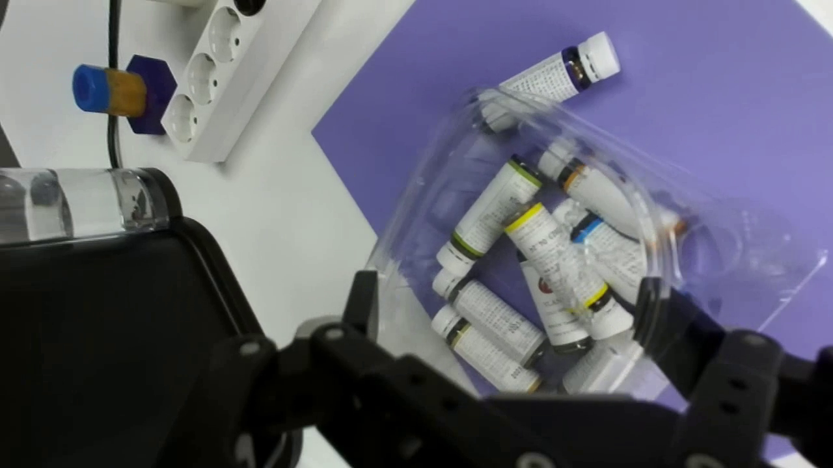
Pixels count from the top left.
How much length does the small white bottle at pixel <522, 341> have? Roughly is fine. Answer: Around 81 mm.
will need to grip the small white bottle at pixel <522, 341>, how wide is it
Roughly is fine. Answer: Around 24 mm.
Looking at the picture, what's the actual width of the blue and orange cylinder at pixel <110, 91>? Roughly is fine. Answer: Around 41 mm.
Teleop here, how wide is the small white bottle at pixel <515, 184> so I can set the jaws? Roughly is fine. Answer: Around 23 mm.
